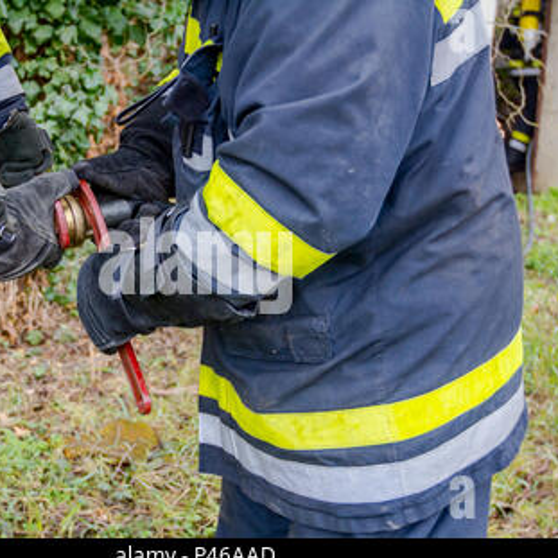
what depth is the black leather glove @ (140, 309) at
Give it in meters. About 1.440 m from the camera.
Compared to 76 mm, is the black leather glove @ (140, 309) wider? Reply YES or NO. YES
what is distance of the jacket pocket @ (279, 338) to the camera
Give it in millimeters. I'd say 1373 mm.
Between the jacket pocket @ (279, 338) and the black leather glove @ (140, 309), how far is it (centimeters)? About 18.9 cm.
